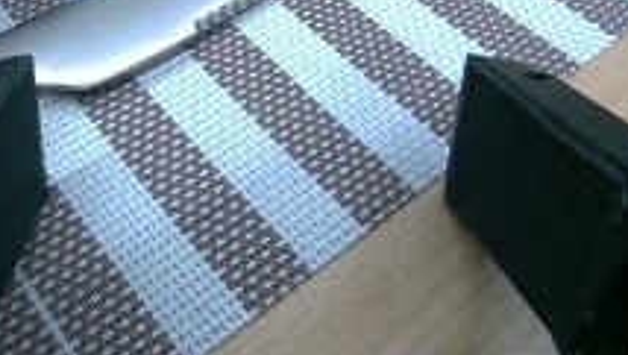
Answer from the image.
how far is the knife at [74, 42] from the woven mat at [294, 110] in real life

Straight line: 4.1cm.

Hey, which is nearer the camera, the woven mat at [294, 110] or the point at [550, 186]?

the point at [550, 186]

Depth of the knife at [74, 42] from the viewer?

It's 10.9cm away.

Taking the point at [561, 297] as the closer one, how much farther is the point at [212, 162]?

Around 2.6cm deeper.

